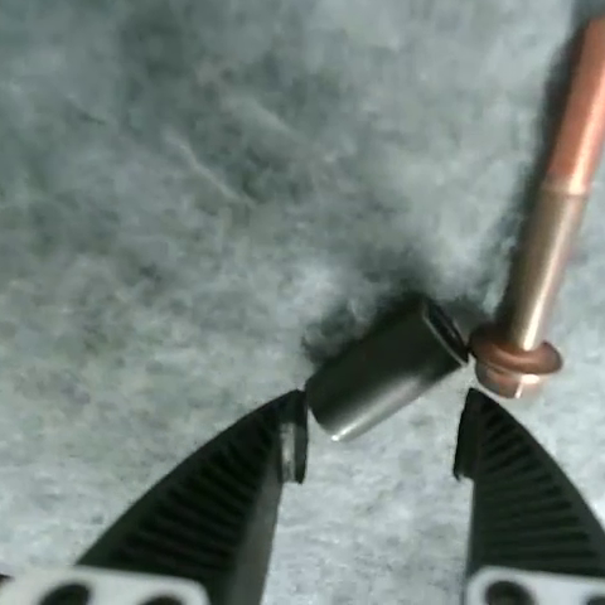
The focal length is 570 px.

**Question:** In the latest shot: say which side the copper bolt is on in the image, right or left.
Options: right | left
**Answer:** right

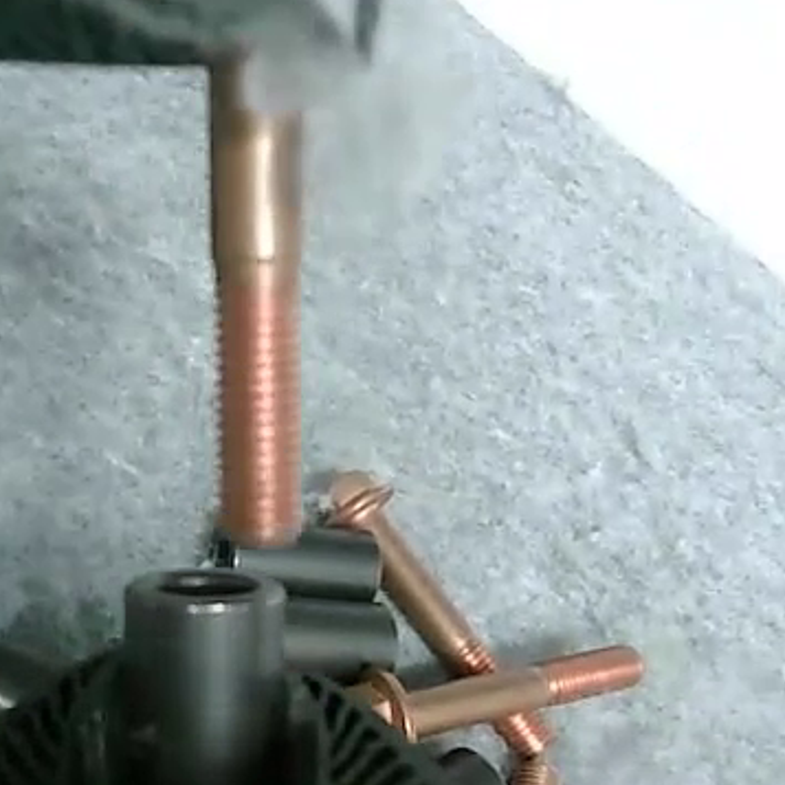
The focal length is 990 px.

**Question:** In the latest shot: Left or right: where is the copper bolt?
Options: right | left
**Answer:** left

